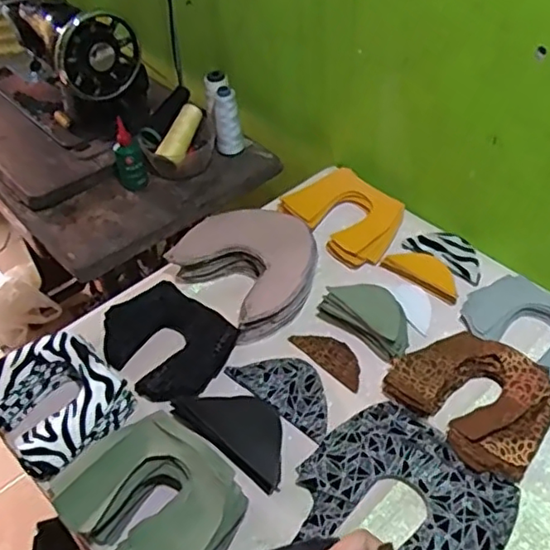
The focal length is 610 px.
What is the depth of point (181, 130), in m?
0.98
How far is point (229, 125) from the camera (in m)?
1.01
